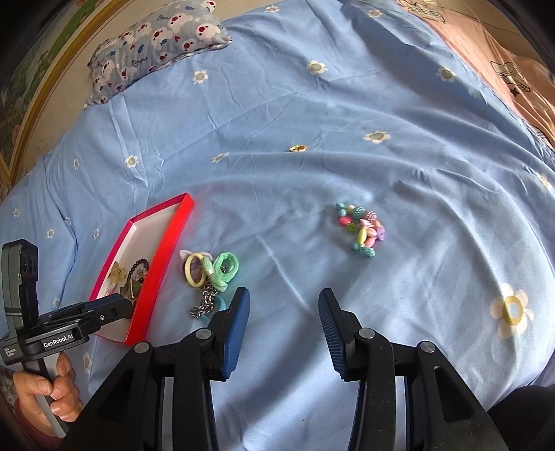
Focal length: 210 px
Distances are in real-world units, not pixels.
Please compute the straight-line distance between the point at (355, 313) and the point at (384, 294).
I'd say 2.7 centimetres.
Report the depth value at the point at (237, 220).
I'd estimate 28.9 centimetres.
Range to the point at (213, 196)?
Roughly 35.2 centimetres.
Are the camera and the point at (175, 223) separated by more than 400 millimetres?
Nope
